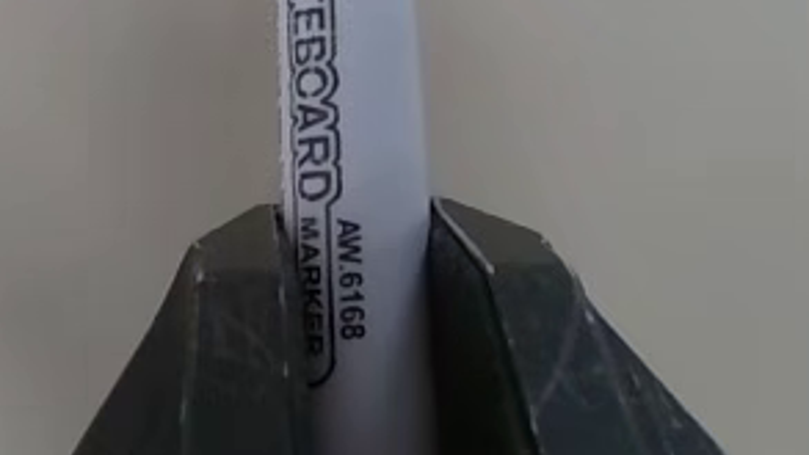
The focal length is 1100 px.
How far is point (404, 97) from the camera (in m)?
0.096
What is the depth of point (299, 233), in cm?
9.1
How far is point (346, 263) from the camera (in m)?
0.089
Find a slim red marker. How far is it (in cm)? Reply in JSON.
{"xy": [349, 17], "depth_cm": 9.8}
